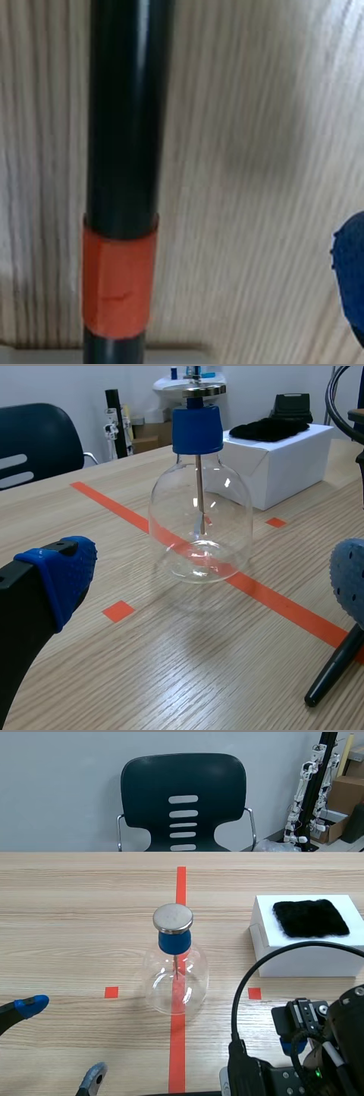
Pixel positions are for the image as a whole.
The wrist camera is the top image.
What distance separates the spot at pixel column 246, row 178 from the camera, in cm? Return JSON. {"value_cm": 13.0}
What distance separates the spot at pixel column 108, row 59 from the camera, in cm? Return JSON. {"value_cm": 8.4}
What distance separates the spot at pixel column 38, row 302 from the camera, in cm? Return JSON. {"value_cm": 14.3}
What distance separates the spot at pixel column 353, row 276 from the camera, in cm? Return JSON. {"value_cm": 10.5}
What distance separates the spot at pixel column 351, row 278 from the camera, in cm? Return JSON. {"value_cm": 10.6}
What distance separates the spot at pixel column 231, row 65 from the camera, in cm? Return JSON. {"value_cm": 11.5}
